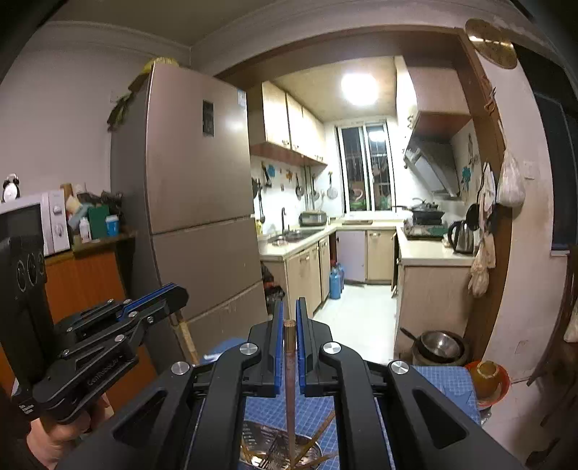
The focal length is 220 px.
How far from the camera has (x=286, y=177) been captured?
2.76 m

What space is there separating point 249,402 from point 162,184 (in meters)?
0.72

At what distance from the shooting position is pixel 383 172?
292.3 cm

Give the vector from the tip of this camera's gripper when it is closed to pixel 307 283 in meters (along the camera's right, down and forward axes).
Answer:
(0.165, 0.289, 1.793)

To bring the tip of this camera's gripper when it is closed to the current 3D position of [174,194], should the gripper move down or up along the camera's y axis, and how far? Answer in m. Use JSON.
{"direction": "up", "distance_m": 0.223}

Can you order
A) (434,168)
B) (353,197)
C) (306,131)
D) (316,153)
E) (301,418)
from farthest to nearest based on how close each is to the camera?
1. (353,197)
2. (316,153)
3. (306,131)
4. (434,168)
5. (301,418)

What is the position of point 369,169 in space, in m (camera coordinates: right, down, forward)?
(1.199, -1.122, 2.986)

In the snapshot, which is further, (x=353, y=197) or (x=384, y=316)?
(x=353, y=197)

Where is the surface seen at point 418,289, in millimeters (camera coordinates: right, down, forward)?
(797, 264, 1179)

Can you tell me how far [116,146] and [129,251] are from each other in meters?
0.56

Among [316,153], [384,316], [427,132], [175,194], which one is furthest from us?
[316,153]

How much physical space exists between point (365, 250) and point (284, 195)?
1.22m

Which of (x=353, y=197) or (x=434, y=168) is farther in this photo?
(x=353, y=197)

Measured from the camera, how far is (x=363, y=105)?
2276 millimetres

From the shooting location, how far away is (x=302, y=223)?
3.04m

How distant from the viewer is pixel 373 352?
1.51 metres

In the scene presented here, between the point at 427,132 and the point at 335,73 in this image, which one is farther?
the point at 335,73

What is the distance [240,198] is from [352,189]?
8.307 ft

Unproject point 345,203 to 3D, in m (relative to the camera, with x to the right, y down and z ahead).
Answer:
(0.866, -0.647, 3.225)

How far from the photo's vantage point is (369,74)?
1512 millimetres

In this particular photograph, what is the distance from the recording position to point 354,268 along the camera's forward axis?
2822 mm

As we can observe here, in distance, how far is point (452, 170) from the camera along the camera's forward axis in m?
1.40

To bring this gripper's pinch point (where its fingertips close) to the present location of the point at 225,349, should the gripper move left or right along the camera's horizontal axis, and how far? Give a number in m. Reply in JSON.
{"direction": "left", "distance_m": 0.202}

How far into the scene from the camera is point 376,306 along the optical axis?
220.2 centimetres

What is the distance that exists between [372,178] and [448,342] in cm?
255.5

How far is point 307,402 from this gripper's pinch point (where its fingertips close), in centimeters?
43.4

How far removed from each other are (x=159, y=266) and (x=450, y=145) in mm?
2179
